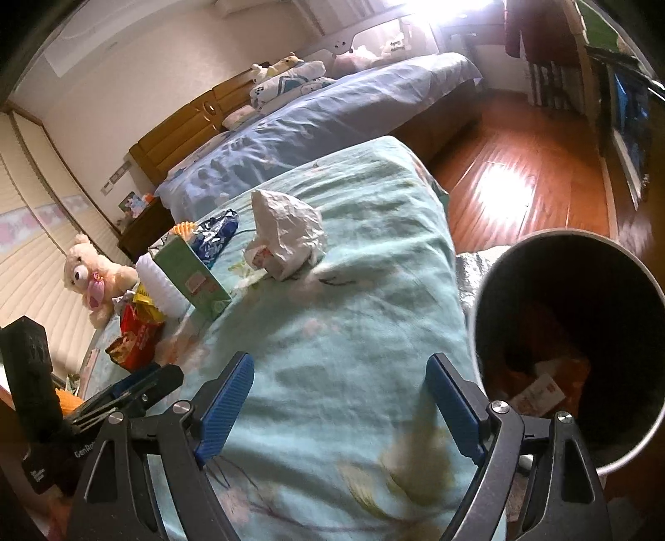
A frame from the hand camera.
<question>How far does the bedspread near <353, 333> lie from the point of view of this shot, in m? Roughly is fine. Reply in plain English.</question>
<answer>In this image, the depth of the bedspread near <353, 333> is roughly 0.15 m.</answer>
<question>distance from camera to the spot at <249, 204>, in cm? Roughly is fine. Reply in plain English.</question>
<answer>Measured from the camera, the spot at <249, 204> is 37 cm away.</answer>
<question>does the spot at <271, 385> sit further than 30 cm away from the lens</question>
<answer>no</answer>
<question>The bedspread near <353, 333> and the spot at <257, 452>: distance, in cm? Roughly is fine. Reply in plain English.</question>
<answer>The real-world distance between the bedspread near <353, 333> and the spot at <257, 452> is approximately 9 cm.</answer>
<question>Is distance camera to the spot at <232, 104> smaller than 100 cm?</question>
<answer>no</answer>
